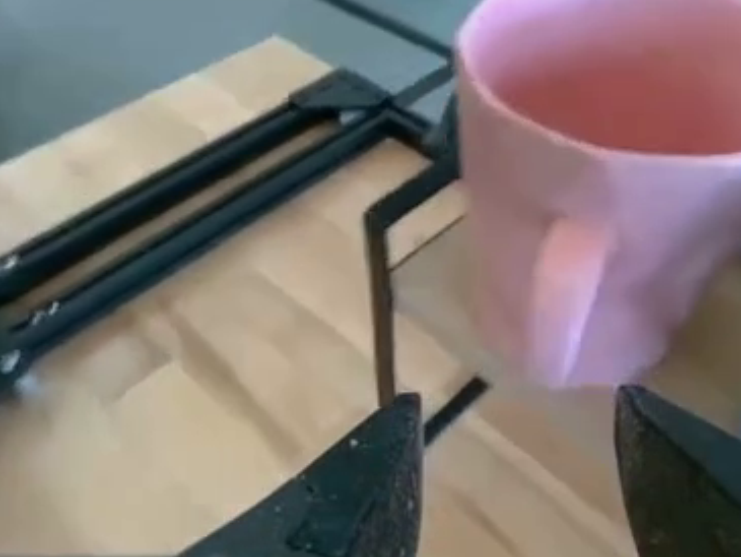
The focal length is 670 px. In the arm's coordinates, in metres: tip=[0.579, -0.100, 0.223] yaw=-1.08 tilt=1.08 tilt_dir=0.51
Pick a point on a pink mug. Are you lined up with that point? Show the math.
Pink mug: pixel (644, 175)
Going straight down, the gripper lands: below the image
Gap right in the image ~ 0.029 m
Gap up in the image ~ 0.055 m
Image right, in the arm's axes = (cos(yaw), sin(yaw)) = (cos(-1.08), sin(-1.08)) = (0.471, -0.882)
Image up, in the arm's axes = (-sin(yaw), cos(yaw)) = (0.882, 0.471)
Move = gap right * image right + gap up * image up = 0.029 * (0.471, -0.882) + 0.055 * (0.882, 0.471) = (0.062, 0.000) m
Target = tip + move = (0.579, -0.100) + (0.062, 0.000) = (0.641, -0.100) m
Distance to move = sqrt(0.062**2 + 0.000**2) = 0.062 m
Lined up (within 0.02 m)? 0.062 >= 0.02, so no
